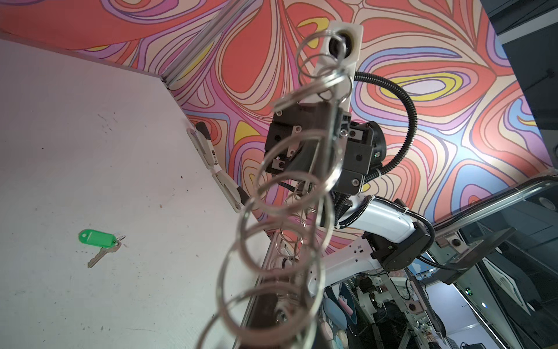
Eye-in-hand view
quick check: the green tag located at (96, 236) left or right of the tool tip
A: right B: left

B

In gripper-forward terms, how far away is the green tag located at (96, 236) from the tips?
A: 86 mm B: 42 mm C: 177 mm

C

